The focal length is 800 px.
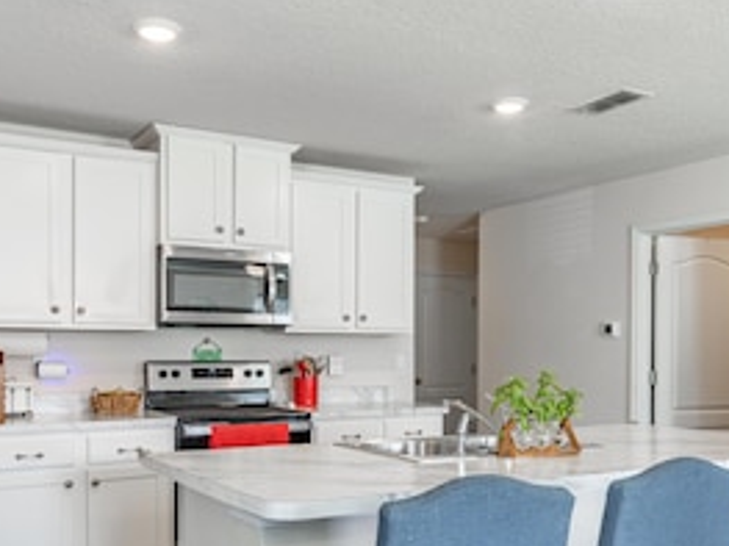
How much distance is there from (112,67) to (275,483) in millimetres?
2151

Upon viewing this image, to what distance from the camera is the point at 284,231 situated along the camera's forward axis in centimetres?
446

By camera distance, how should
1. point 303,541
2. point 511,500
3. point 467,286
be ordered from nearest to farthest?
1. point 511,500
2. point 303,541
3. point 467,286

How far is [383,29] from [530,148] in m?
1.89

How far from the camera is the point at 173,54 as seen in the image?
319 centimetres

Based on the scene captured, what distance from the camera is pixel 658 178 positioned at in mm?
5136

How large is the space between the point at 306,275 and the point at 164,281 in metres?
0.89

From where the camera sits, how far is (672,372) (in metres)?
5.15

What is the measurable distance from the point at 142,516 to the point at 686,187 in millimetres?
3642

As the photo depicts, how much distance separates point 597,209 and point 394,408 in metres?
2.03

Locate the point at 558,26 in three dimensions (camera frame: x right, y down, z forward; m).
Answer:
(0.68, -0.85, 2.93)

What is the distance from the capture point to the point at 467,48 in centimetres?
314

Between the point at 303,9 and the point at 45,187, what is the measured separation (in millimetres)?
1804

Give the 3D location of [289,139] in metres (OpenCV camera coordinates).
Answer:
(-0.41, -0.70, 4.45)

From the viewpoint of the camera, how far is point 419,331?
7.46m

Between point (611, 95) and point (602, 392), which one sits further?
point (602, 392)

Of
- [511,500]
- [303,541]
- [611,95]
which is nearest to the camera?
[511,500]

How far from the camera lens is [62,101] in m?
3.78

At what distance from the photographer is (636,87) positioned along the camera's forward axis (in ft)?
11.8

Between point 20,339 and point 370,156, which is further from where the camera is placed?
point 370,156

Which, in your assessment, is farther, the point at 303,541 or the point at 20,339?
the point at 20,339

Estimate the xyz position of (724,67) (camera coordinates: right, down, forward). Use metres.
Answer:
(1.44, -0.80, 3.33)

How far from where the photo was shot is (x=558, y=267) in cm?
583
